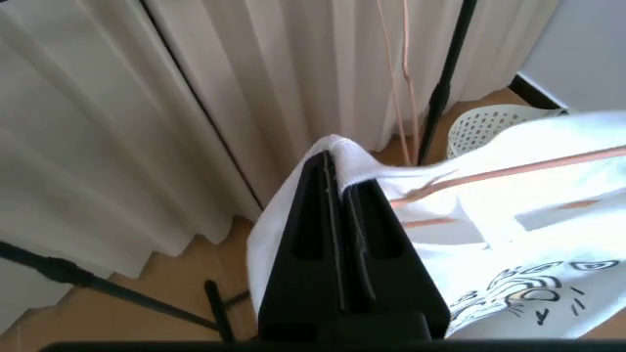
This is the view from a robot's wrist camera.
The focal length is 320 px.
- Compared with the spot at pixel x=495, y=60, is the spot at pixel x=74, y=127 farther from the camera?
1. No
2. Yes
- 1. No
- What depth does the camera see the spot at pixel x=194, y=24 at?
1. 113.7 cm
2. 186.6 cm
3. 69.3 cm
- 3. 69.3 cm
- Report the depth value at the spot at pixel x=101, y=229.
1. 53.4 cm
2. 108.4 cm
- 2. 108.4 cm
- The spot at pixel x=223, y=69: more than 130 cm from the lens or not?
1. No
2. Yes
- 1. No
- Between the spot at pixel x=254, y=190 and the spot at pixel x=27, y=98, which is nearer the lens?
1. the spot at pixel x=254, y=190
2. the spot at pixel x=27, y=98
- 2. the spot at pixel x=27, y=98
